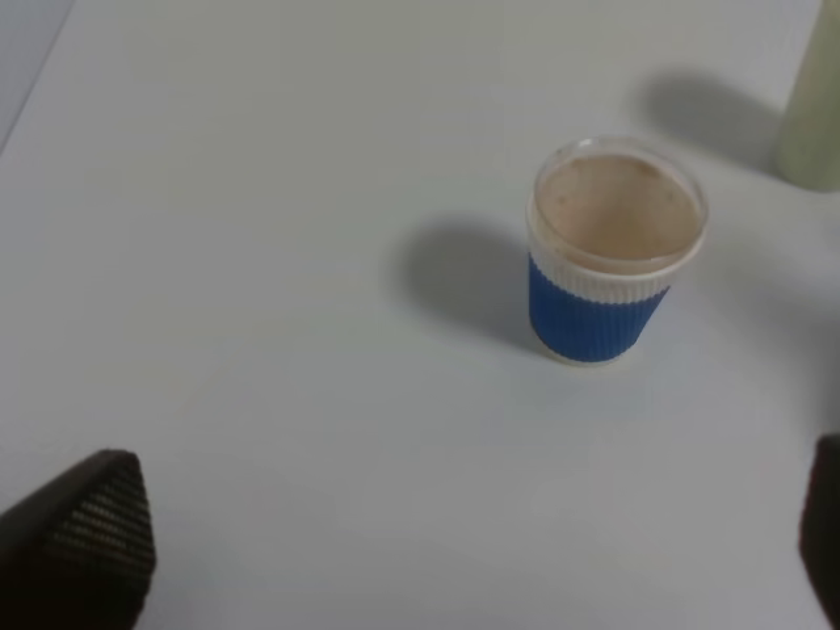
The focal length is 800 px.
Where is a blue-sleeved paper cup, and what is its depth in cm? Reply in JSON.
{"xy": [617, 210], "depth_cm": 35.8}
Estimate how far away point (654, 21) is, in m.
0.58
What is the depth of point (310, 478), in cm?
36.6
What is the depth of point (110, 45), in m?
0.58
